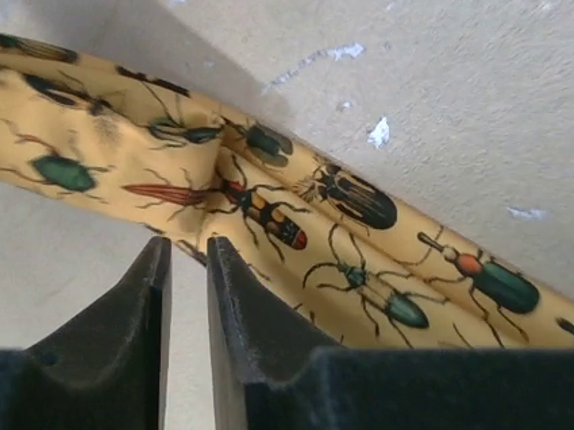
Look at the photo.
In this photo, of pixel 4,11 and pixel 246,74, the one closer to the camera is pixel 246,74.
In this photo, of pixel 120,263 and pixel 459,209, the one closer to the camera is pixel 459,209.
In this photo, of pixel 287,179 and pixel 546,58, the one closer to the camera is pixel 546,58.
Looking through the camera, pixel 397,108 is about 0.144 m away.
